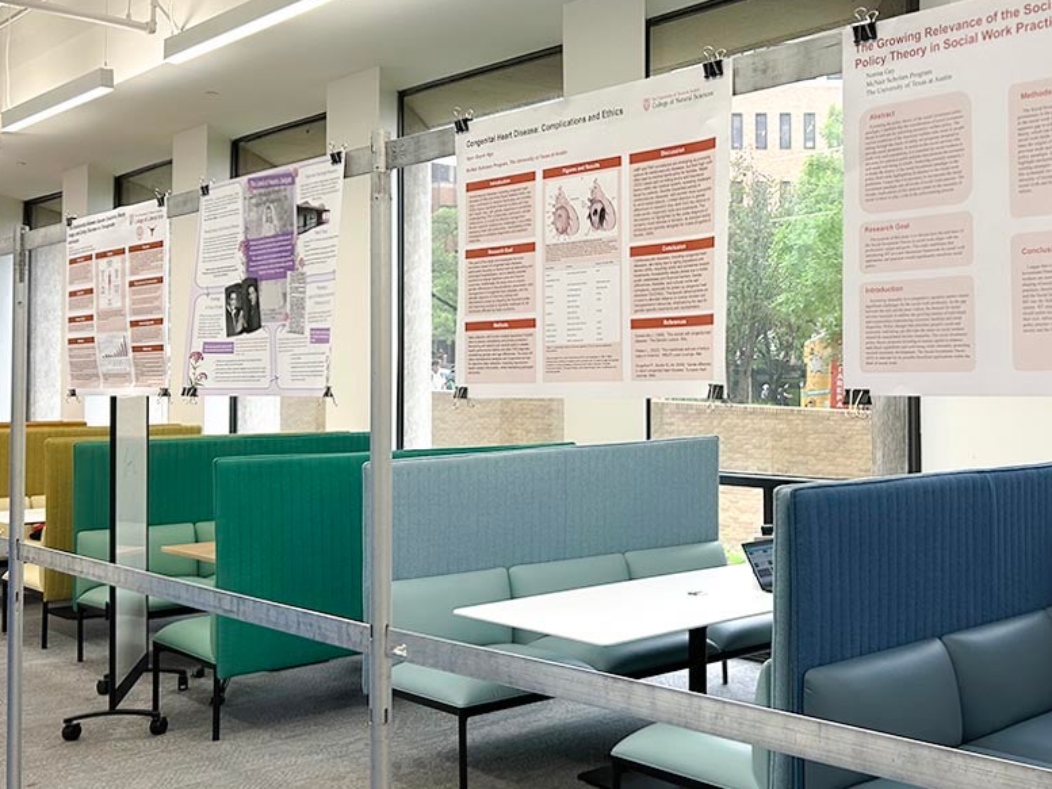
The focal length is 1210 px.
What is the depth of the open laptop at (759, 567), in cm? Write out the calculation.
Edges: (763, 537), (765, 591)
Physical span ≈ 18.7 cm
Span in pixels = √((765 − 763)² + (591 − 537)²) = 54 px
Distance from the camera = focal length × physical span ÷ span in pixels = 1210 × 18.7 ÷ 54 = 419.0 cm
